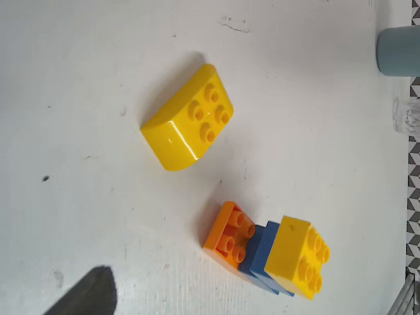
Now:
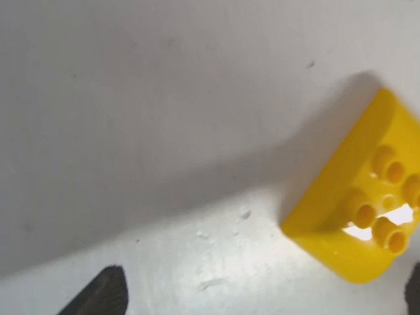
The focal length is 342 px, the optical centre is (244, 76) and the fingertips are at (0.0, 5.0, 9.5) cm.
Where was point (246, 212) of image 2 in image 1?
[123, 111]
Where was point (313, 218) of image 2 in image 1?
[167, 116]
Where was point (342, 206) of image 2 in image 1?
[187, 108]
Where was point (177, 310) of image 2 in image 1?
[63, 171]
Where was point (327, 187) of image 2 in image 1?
[176, 102]
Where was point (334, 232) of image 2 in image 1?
[178, 123]
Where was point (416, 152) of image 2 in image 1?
[223, 94]
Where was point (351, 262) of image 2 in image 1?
[178, 150]
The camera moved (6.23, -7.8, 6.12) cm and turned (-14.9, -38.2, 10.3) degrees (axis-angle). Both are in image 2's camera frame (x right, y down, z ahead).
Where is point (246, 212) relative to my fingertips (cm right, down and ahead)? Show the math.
In image 1: (123, 111)
Lens distortion: small
With the camera's turn undone = (123, 111) rotated by (14.9, 38.2, -10.3) degrees = (360, 18)
Shift in y = 18 - 212 = -194 px
Pixels from centre = 18 - 76 = -58 px
Depth = (focal length × move down - pixels from centre × move ahead) / shift = (342 × (-7.8) - (-58) × 6.12) / (-194) = (-2667.6 - (-354.96)) / (-194) = -2312.64 / (-194) = 11.9 cm
Right of the camera ≈ 0.1 cm
Down from the camera ≈ 4.5 cm
Offset = (right, down, depth) - fingertips = (0.1, 4.5, 11.9) - (0.0, 5.0, 9.5) = (0.1, -0.5, 2.4) cm
Between the fingers? no
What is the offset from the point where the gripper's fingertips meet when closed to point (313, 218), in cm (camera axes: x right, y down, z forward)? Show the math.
In image 1: (167, 116)
Lens distortion: small
With the camera's turn undone = (167, 116) rotated by (14.9, 38.2, -10.3) degrees = (408, 15)
Shift in y = 15 - 218 = -203 px
Pixels from centre = 15 - 76 = -61 px
Depth = (focal length × move down - pixels from centre × move ahead) / shift = (342 × (-7.8) - (-61) × 6.12) / (-203) = (-2667.6 - (-373.32)) / (-203) = -2294.28 / (-203) = 11.3 cm
Right of the camera ≈ 2.3 cm
Down from the camera ≈ 4.4 cm
Offset = (right, down, depth) - fingertips = (2.3, 4.4, 11.3) - (0.0, 5.0, 9.5) = (2.3, -0.6, 1.8) cm
Between the fingers? no
